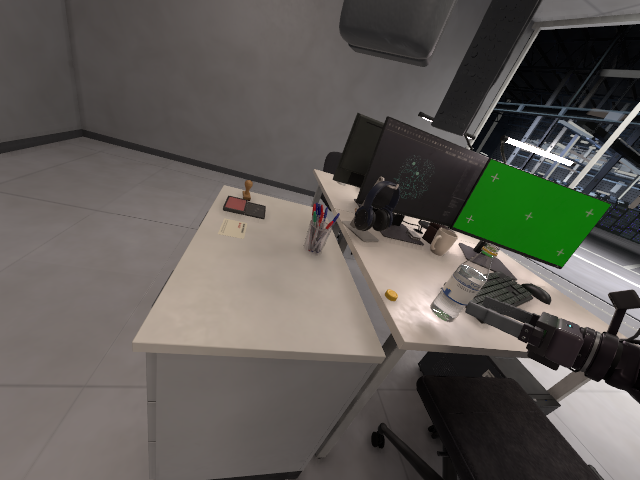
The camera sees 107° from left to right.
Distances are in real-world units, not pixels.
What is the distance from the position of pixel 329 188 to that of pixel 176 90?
2.52 m

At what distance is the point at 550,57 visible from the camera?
23749 mm

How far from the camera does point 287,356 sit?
1.464ft

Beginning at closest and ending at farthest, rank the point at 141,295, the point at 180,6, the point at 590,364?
the point at 590,364 < the point at 141,295 < the point at 180,6

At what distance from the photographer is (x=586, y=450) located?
4.212ft

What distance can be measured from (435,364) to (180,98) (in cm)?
346.1

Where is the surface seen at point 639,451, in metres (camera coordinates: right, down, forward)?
(1.883, 1.247, 1.395)

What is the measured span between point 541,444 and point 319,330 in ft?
2.56

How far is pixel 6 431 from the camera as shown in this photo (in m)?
0.70

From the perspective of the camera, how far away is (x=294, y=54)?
2.64 metres

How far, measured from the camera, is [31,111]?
6.828 feet

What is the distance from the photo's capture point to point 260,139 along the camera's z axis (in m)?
3.02

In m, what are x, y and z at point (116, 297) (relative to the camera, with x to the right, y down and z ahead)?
(-1.005, 0.284, 1.169)

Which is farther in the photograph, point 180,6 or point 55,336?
point 180,6

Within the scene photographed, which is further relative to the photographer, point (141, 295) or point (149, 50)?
point (149, 50)

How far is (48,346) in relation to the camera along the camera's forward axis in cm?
90.9

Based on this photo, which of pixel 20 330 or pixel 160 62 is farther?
pixel 160 62

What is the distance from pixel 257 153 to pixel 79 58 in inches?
74.32

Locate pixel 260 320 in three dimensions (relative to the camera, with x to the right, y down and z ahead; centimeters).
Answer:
(-12.0, 16.2, 47.7)

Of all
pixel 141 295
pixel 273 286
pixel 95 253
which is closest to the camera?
pixel 273 286

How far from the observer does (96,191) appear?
1877 millimetres

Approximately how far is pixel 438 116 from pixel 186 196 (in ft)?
8.38

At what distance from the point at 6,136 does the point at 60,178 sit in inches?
24.08
